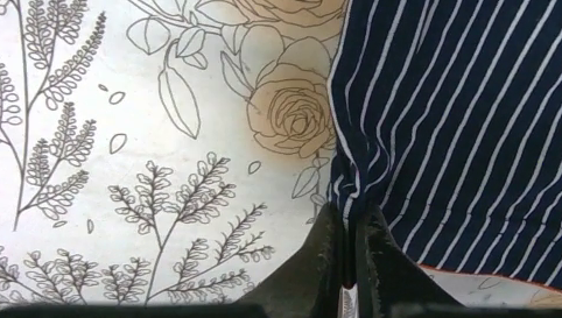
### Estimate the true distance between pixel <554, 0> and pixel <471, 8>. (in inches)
0.9

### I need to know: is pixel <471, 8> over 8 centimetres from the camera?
yep

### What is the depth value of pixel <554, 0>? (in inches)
4.9

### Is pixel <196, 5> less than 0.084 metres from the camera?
nope

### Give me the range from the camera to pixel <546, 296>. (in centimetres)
17.8

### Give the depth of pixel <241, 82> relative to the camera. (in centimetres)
13.5

